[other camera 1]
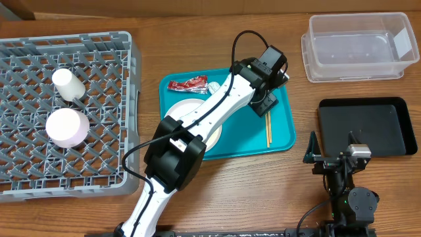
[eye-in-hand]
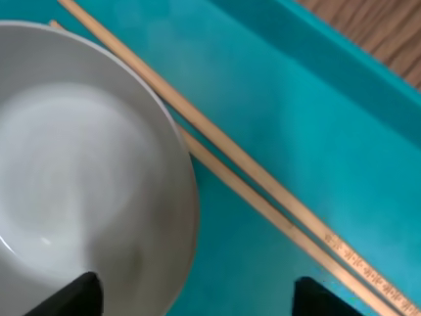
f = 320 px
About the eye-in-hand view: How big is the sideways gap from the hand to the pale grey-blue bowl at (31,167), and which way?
Left: 7.9 cm
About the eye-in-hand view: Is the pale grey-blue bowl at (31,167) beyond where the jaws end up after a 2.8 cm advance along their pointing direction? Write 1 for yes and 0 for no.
1
